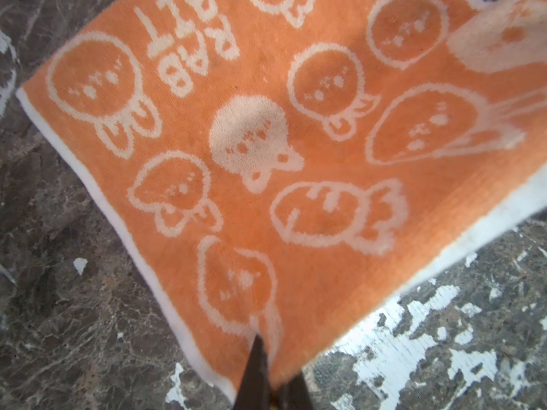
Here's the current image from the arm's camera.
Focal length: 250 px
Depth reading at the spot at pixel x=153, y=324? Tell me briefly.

Maybe 0.169 metres.

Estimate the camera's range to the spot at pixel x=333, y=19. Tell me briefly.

0.152 metres.

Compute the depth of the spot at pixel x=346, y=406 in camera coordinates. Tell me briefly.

Somewhere near 0.180 metres.

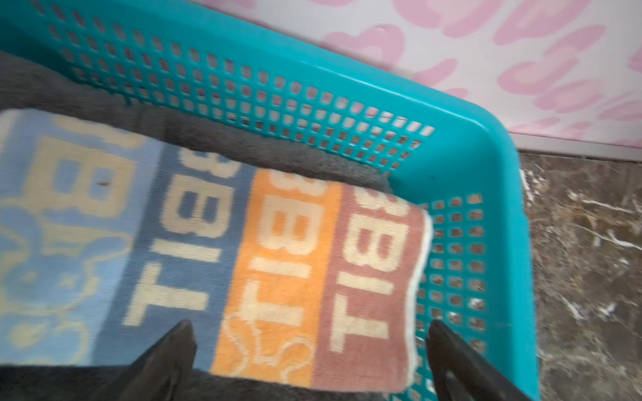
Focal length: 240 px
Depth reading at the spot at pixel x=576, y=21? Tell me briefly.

Maybe 0.190 metres.

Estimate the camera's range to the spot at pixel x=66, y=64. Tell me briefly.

0.151 metres.

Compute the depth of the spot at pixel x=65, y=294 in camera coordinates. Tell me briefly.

Somewhere near 0.116 metres.

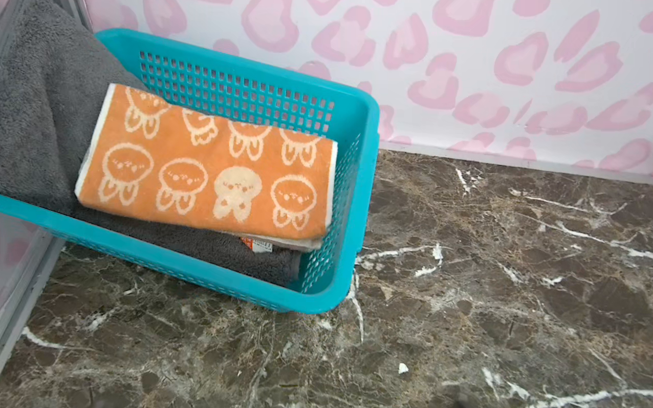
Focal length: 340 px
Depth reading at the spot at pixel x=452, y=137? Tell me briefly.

Maybe 0.559 metres.

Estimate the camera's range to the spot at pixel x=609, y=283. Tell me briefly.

0.453 metres.

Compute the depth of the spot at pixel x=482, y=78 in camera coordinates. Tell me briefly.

Somewhere near 0.490 metres.

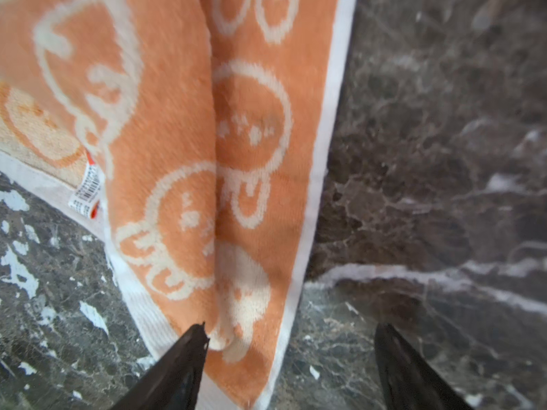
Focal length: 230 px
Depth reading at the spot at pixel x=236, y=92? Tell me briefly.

Maybe 0.105 metres.

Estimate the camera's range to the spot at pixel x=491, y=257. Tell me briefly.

0.086 metres.

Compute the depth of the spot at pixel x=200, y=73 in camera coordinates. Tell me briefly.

Somewhere near 0.084 metres.

